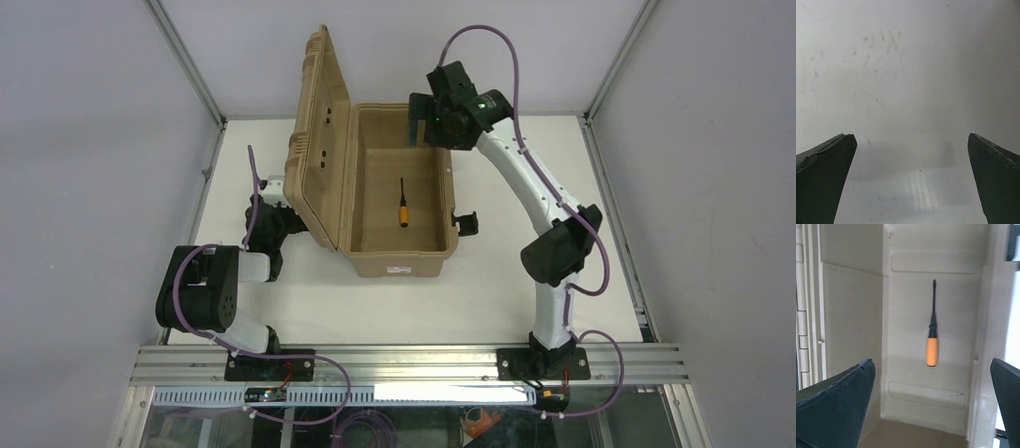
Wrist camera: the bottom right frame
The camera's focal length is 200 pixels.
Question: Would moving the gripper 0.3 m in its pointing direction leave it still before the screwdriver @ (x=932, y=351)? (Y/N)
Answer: N.

